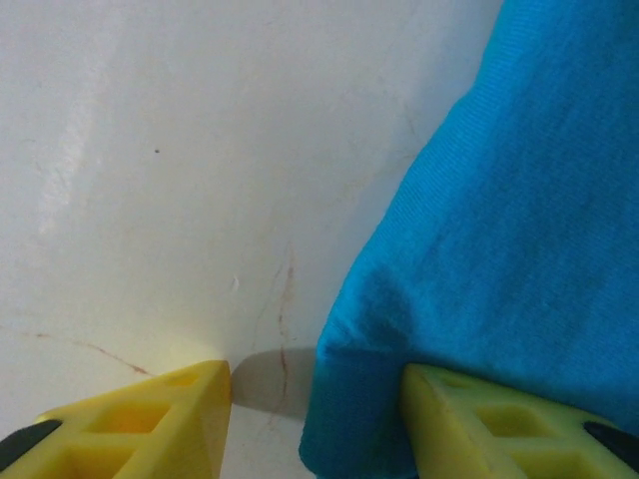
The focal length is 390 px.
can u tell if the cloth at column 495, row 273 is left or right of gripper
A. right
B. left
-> A.
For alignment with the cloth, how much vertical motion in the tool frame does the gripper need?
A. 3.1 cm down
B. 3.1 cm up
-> B.
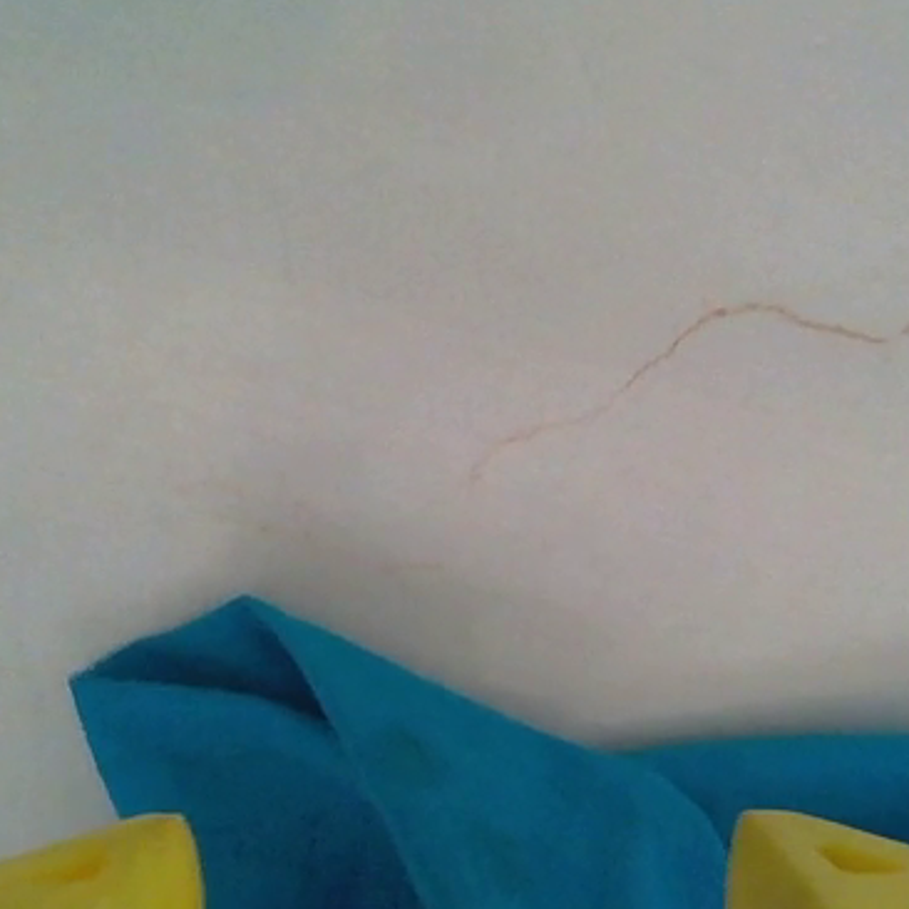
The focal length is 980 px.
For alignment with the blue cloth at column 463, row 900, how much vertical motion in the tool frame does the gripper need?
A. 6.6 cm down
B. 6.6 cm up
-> A.
